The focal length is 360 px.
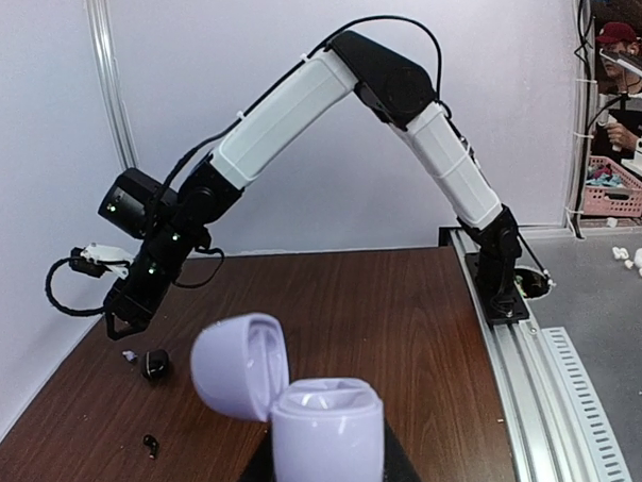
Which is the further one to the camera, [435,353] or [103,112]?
[103,112]

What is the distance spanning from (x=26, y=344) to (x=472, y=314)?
752 millimetres

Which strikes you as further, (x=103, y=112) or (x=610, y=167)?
(x=610, y=167)

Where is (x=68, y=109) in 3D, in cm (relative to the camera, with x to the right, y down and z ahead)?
(-52.9, -27.8, 58.7)

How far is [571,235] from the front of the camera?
64.8cm

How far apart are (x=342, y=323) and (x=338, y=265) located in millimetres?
174

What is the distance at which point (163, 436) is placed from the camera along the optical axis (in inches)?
14.70

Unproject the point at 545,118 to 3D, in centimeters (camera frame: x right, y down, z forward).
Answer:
(45.5, -25.1, 59.9)

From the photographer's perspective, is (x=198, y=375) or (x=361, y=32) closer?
(x=198, y=375)

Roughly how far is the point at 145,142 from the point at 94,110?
0.151 m

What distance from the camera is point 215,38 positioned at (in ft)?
2.084

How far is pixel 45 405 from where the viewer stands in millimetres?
415

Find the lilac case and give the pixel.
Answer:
[327,428]

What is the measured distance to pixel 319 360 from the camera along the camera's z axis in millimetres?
474

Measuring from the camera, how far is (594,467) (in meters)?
0.243

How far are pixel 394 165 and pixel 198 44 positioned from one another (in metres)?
0.487

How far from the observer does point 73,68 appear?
58.7 cm

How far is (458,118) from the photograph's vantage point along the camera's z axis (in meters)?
0.638
